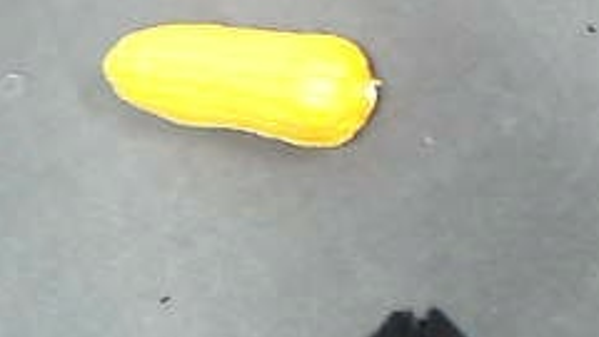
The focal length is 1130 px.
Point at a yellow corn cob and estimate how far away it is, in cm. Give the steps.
Position in the image: (240, 83)
Edge pixels: (236, 130), (245, 28)
Size in pixels = √((245 - 236)² + (130 - 28)²) = 102 px
Physical size ≈ 4.4 cm
Distance = focal length · physical size / size in pixels = 1130 · 4.4 / 102 = 48.7 cm
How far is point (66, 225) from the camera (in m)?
0.518
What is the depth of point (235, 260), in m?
0.487
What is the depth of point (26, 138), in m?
0.544
